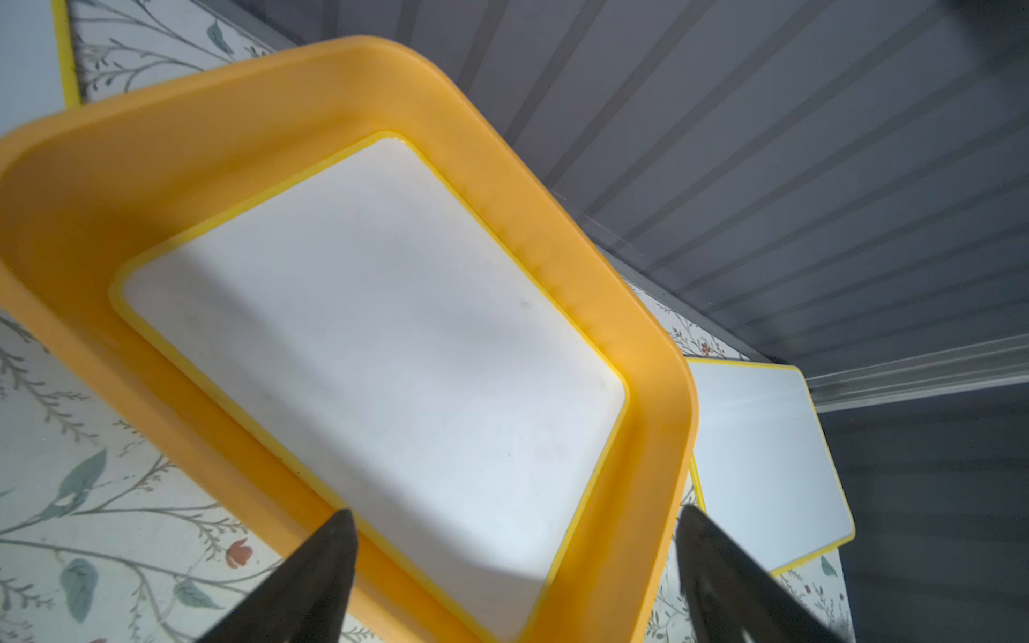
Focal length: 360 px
- Figure out the length of the whiteboard at 351,306. I need it in cm.
- 29.3 centimeters.
- Hey, how wide's the whiteboard at 351,306 in cm?
- 20.0 centimeters.
